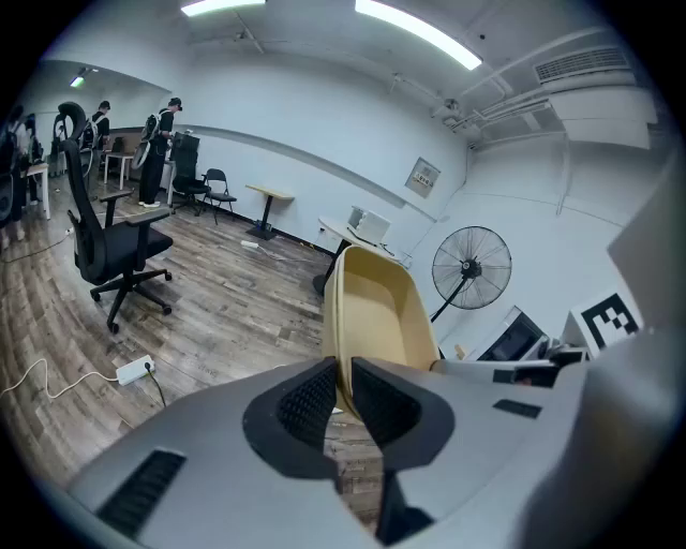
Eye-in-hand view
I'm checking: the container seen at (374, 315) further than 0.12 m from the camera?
Yes
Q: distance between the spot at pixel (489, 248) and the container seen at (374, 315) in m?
~1.64 m
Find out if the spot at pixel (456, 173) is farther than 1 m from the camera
Yes
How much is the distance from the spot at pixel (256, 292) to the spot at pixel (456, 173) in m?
~3.57 m
